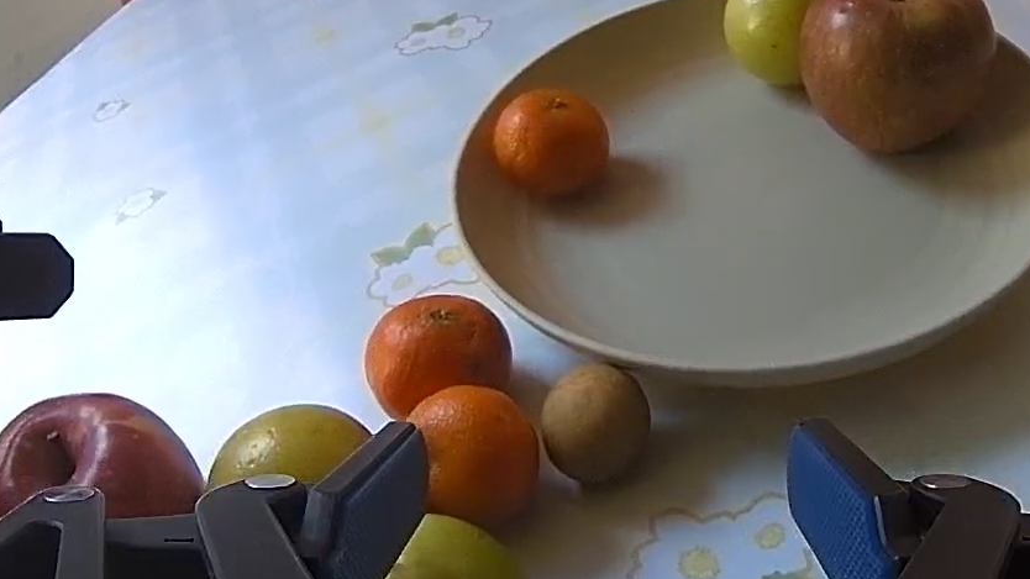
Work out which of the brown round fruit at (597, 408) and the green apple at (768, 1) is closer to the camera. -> The brown round fruit
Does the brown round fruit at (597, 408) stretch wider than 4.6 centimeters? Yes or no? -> No
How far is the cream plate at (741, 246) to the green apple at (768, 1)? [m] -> Approx. 0.093 meters
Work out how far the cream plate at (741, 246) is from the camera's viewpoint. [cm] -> Approx. 28.0 centimeters
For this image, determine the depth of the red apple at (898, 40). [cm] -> Approx. 26.2 centimeters
